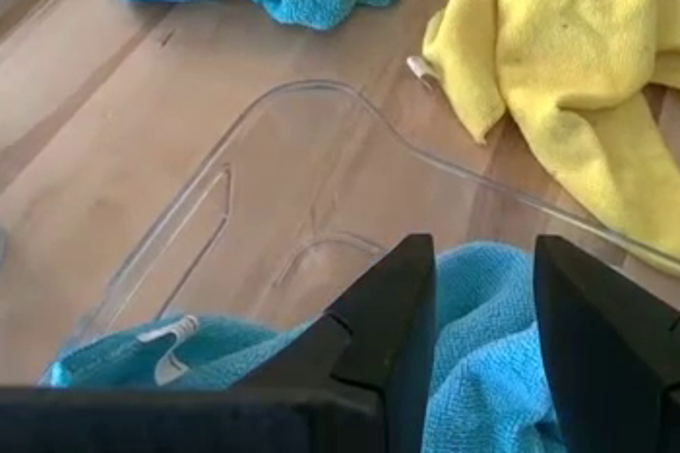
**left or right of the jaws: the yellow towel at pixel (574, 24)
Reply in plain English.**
Relative to the end effector, the yellow towel at pixel (574, 24) falls on the right.

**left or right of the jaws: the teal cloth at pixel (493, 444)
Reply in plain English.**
Relative to the end effector, the teal cloth at pixel (493, 444) falls on the right.

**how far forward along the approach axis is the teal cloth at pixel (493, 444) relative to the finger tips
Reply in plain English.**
The forward offset of the teal cloth at pixel (493, 444) from the gripper's fingertips along the tool axis is 3.5 inches.

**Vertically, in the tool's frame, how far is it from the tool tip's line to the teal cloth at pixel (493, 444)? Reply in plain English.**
The gripper's vertical error to the teal cloth at pixel (493, 444), expressed in its own frame, is 5.0 inches down.

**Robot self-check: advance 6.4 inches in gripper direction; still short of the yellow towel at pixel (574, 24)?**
Yes

